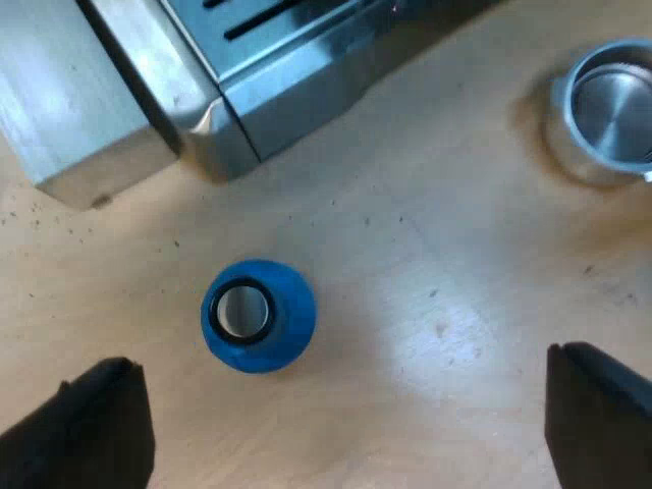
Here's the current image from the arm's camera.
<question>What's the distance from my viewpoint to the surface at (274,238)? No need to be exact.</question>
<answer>30cm</answer>
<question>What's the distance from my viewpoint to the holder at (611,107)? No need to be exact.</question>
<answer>30cm</answer>
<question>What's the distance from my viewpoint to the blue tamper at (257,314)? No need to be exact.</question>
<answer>22cm</answer>
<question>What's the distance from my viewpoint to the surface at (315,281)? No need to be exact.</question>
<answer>29cm</answer>
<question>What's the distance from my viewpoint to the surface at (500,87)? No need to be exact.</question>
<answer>31cm</answer>
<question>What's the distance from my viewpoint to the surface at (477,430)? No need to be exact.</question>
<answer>29cm</answer>
